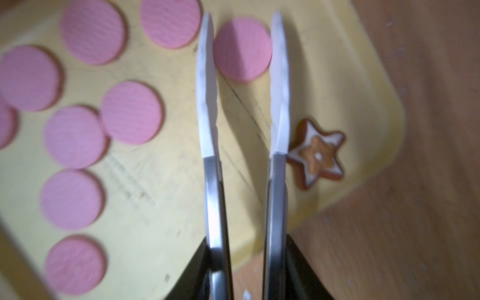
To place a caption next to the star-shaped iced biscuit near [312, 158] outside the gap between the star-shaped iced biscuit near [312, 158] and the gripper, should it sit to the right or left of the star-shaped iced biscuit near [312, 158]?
Right
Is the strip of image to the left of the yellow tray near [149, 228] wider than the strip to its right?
No
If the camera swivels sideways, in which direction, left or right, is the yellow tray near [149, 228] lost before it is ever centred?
Right
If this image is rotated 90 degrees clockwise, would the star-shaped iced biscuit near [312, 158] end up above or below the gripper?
Below
